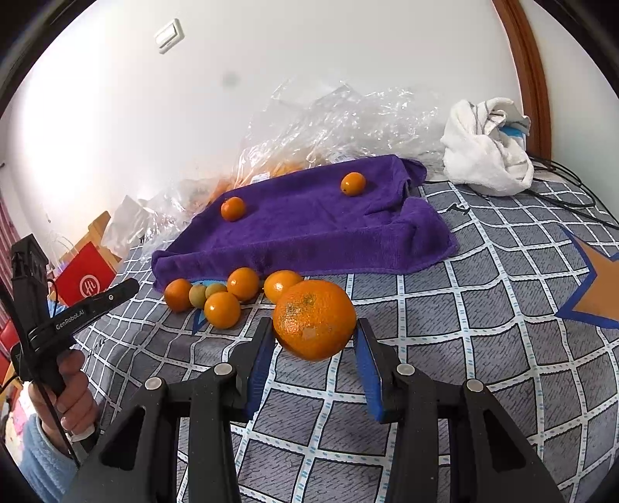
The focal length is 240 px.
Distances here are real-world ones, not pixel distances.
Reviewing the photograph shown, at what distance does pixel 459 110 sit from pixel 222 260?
38.0 cm

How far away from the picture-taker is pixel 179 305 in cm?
23.3

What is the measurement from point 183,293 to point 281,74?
1.548ft

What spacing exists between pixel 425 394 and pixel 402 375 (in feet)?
0.037

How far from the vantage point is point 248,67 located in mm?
383

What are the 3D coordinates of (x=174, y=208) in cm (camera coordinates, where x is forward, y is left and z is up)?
(45.5, 31.0, 12.3)

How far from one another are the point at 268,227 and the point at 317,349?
0.246 metres

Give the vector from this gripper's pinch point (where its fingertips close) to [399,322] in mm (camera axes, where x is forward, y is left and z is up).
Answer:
(22, -56, -4)

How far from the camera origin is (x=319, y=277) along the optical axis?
0.711ft

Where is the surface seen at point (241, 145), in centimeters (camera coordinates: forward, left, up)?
(47.0, 16.4, 26.5)

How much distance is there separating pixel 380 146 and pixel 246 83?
0.337 m

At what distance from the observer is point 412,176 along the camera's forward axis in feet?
0.988

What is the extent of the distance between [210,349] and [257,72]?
538 millimetres

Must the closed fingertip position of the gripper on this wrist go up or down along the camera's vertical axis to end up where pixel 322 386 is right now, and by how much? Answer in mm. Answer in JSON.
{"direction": "down", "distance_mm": 39}

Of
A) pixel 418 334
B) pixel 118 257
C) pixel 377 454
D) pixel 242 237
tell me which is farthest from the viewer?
pixel 118 257

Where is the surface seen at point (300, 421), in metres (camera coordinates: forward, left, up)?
(0.117, 0.008, -0.092)

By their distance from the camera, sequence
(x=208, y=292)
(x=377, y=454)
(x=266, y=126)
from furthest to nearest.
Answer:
(x=266, y=126), (x=208, y=292), (x=377, y=454)

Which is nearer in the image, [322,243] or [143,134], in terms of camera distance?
[322,243]

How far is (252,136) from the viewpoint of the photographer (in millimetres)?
456

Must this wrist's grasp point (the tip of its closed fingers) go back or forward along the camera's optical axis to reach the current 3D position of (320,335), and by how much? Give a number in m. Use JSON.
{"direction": "back", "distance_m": 0.032}

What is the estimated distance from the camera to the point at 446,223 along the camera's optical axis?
0.216 m

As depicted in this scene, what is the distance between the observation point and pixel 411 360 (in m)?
0.128

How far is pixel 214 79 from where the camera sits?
402 millimetres

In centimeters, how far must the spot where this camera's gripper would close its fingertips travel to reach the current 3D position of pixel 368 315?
5.3

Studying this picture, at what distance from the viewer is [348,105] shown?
394mm

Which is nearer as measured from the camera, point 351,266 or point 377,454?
point 377,454

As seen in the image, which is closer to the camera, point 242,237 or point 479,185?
point 479,185
